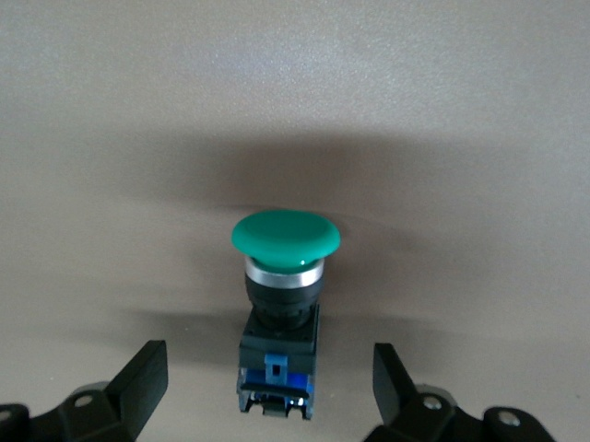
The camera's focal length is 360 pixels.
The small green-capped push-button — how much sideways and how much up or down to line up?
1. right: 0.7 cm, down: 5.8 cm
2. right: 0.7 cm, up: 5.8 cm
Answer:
2. right: 0.7 cm, up: 5.8 cm
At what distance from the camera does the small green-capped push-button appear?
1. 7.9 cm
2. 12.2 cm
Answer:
2. 12.2 cm
